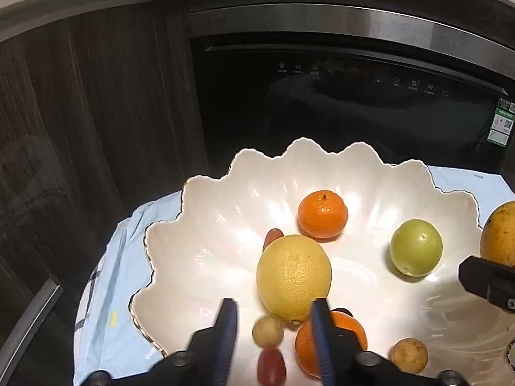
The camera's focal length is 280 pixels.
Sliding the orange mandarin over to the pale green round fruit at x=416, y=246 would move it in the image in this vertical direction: up.
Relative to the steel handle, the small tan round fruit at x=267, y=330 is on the left in the image.
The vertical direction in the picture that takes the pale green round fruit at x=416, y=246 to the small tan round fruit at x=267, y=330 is down.
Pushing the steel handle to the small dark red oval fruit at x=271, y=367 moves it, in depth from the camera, closer
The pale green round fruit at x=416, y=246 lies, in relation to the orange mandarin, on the right side of it in the image.
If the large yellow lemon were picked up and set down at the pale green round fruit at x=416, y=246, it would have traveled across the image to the right.
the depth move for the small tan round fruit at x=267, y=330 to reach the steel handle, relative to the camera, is farther
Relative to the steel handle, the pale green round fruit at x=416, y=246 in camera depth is closer.
